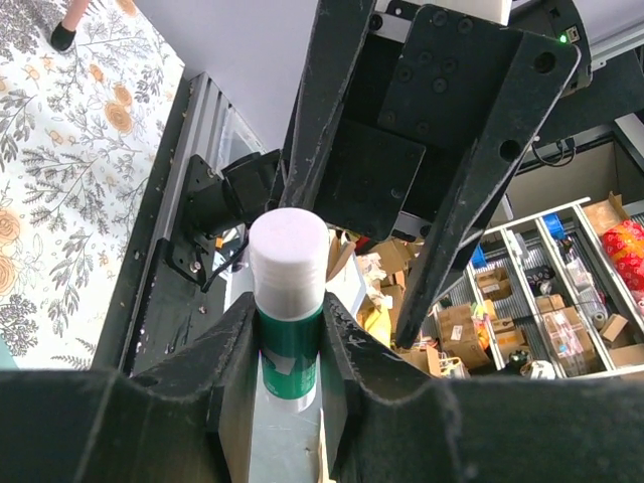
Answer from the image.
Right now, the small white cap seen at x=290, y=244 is 0.049 m from the gripper tips.
